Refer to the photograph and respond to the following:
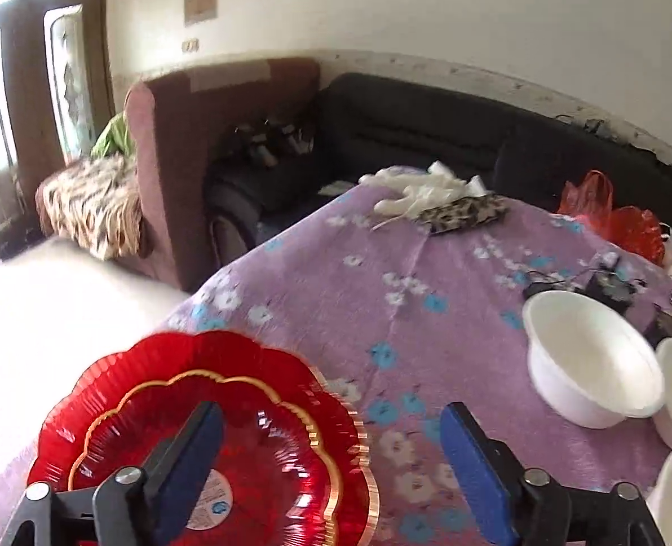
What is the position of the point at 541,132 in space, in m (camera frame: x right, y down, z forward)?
(0.796, -0.573, 1.106)

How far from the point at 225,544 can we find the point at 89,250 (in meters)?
1.933

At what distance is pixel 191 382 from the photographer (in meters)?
0.210

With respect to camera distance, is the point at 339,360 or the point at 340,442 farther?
the point at 339,360

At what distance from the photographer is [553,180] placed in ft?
3.605

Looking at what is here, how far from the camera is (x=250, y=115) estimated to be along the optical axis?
1271 millimetres

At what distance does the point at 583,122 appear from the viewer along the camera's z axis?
1137 mm

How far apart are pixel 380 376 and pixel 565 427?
0.533 ft

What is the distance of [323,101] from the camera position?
1.461m

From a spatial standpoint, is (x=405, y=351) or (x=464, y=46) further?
(x=464, y=46)

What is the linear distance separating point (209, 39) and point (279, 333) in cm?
230.8

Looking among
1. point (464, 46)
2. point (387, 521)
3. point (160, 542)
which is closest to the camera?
point (160, 542)

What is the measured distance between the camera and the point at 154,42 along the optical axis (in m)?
1.922

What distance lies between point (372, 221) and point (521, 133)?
108.8 cm

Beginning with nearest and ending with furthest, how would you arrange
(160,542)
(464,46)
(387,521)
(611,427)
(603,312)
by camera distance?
(160,542) → (387,521) → (611,427) → (603,312) → (464,46)

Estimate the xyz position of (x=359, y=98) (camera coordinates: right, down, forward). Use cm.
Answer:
(10.6, -76.9, 138.9)

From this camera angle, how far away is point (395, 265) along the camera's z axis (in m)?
0.373

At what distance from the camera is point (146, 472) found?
65 mm

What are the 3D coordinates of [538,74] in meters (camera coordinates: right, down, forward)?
(0.877, -0.900, 1.145)

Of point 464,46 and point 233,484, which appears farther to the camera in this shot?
point 464,46

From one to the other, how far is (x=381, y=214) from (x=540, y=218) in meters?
0.287

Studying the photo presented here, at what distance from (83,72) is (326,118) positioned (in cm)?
232.1

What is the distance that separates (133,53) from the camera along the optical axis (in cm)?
205.5
